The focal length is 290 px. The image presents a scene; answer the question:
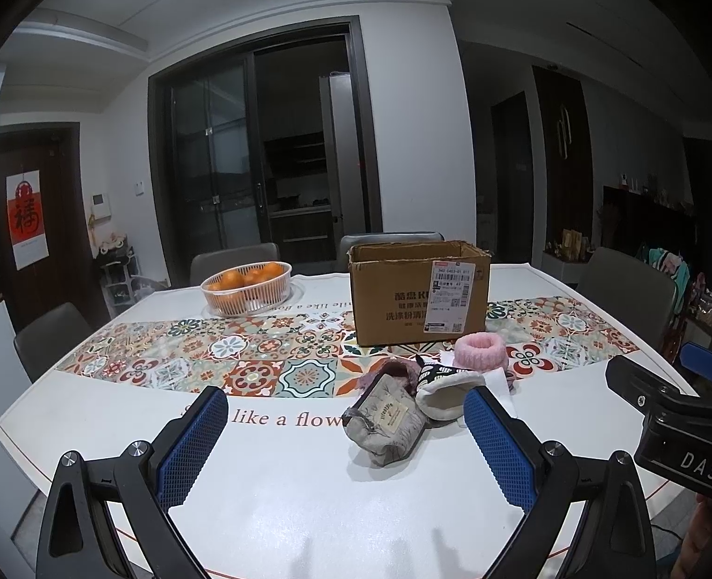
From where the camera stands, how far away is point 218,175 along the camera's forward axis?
1698 millimetres

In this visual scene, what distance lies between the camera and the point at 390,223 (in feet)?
5.503

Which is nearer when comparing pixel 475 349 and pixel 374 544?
pixel 374 544

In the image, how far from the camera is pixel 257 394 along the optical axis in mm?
389

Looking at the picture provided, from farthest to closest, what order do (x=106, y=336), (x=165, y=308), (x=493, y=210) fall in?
(x=493, y=210) → (x=165, y=308) → (x=106, y=336)

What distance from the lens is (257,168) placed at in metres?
1.664

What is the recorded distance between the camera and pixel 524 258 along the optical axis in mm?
2899

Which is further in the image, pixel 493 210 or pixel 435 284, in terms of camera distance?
pixel 493 210

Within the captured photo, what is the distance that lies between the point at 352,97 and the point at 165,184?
1435 millimetres

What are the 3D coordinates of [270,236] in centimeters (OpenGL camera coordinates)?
(-56.5, 35.3, -182.9)

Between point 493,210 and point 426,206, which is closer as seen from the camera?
point 426,206

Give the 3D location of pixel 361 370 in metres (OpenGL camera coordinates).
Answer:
(0.009, -0.126, -0.437)

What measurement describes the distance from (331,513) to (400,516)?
0.066 metres

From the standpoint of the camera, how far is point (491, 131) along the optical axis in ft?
10.259

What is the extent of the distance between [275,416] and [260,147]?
174.9 centimetres

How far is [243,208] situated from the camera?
1784 mm

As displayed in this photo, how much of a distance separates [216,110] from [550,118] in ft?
9.462

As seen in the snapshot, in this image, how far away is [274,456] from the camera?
11.09 inches

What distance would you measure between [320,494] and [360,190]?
5.593ft

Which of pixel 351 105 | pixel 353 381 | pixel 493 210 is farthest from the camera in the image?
pixel 493 210

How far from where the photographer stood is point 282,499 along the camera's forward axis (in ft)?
0.742

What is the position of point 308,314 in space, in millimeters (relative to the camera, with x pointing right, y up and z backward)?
(-110, -58, -651)

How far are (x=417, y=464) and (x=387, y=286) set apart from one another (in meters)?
0.271
